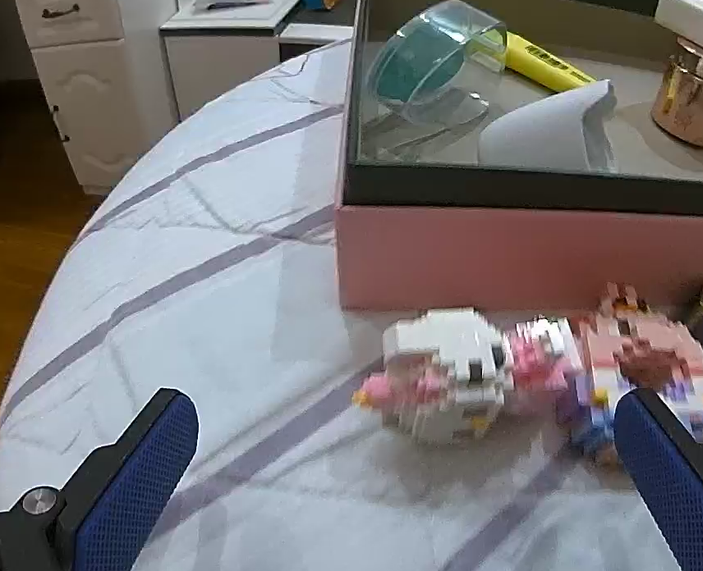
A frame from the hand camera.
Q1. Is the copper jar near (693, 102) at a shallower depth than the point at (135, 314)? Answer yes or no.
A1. No

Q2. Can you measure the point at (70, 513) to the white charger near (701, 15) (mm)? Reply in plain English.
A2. The direct distance between the point at (70, 513) and the white charger near (701, 15) works out to 320 millimetres.

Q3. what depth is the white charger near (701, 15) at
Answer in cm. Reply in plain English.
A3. Along the camera's viewing axis, the white charger near (701, 15) is 19.4 centimetres out.

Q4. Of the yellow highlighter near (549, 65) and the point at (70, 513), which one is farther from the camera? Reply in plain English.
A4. Of the point at (70, 513) and the yellow highlighter near (549, 65), the one sitting further away is the yellow highlighter near (549, 65).

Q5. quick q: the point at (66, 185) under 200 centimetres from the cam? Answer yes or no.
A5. Yes

